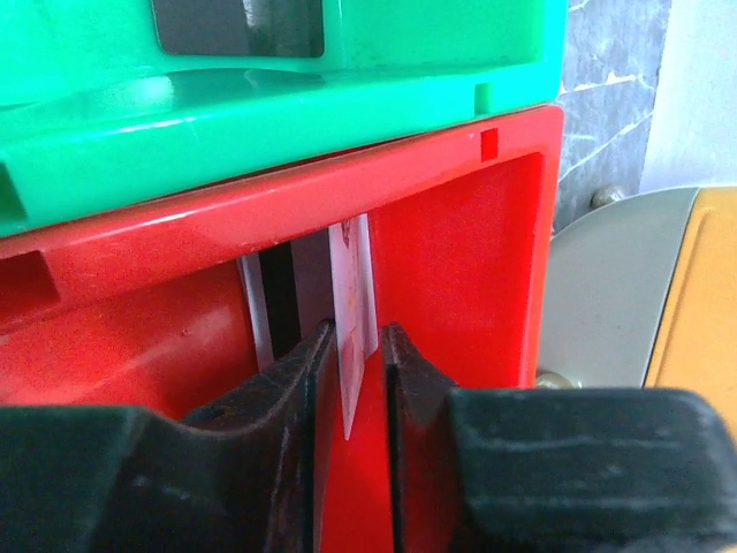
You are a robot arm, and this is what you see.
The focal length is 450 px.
Q: What's the camera-distance offset of pixel x=484, y=282 beyond pixel x=425, y=122? Reply in plain English.
A: Pixel x=484, y=282 is 60 millimeters farther back.
Q: Does pixel x=294, y=456 lie farther from the camera than pixel x=691, y=384?
A: Nope
Q: Is pixel x=332, y=190 less than 100 millimeters from the camera?
A: Yep
Q: Is it pixel x=233, y=418 or pixel x=150, y=70 that's closer to the camera? Reply in plain English.
A: It looks like pixel x=233, y=418 is nearer.
Q: Checking: how far is pixel x=332, y=190 from pixel x=691, y=384? Reply in plain English.
A: ~188 millimeters
